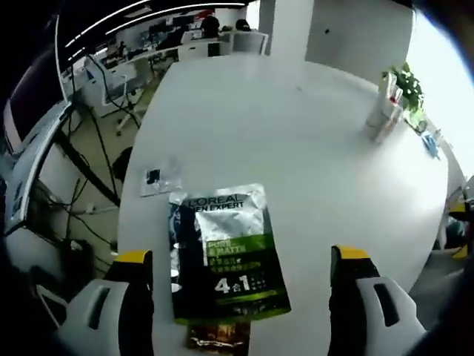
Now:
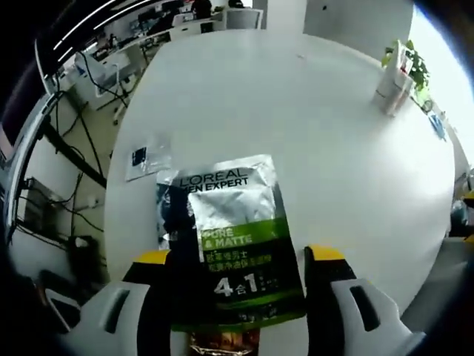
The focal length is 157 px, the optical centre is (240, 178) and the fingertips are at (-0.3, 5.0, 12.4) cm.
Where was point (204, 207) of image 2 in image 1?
[208, 223]
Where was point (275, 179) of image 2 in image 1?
[265, 203]
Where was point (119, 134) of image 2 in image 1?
[132, 153]
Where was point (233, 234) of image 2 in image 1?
[231, 244]
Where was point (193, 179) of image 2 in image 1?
[200, 201]
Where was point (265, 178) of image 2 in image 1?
[257, 202]
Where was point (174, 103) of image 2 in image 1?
[183, 131]
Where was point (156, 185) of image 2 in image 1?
[168, 204]
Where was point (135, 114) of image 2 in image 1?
[147, 136]
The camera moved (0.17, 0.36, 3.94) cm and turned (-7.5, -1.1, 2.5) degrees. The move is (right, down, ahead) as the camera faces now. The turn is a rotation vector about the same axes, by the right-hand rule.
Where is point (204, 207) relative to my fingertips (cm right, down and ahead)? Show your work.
Match in image 1: (208, 223)
Lens distortion: small
With the camera's turn undone = (208, 223) rotated by (7.5, 1.1, -2.5) degrees = (213, 203)
Shift in x = 213 − 204 = 9 px, too small to triangulate
Depth ≈ 13.5 cm
Right of the camera = (x − centre x) × depth / focal length = (204 − 240) × 13.5 / 157 = -3.1 cm
Down from the camera = (y − centre y) × depth / focal length = (207 − 178) × 13.5 / 157 = 2.5 cm
Offset = (right, down, depth) − fingertips = (-3.1, 2.5, 13.5) − (-0.3, 5.0, 12.4) = (-2.8, -2.5, 1.1) cm
Would closing now pinch that exact spot? no
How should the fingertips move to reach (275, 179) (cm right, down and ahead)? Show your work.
Match in image 1: (265, 203)
Lens distortion: small
With the camera's turn undone = (265, 203) rotated by (7.5, 1.1, -2.5) degrees = (268, 181)
Shift in x = 268 − 275 = -7 px, too small to triangulate
Depth ≈ 14.7 cm
Right of the camera = (x − centre x) × depth / focal length = (275 − 240) × 14.7 / 157 = 3.3 cm
Down from the camera = (y − centre y) × depth / focal length = (179 − 178) × 14.7 / 157 = 0.1 cm
Offset = (right, down, depth) − fingertips = (3.3, 0.1, 14.7) − (-0.3, 5.0, 12.4) = (3.6, -4.9, 2.3) cm
Would closing now pinch that exact spot? no
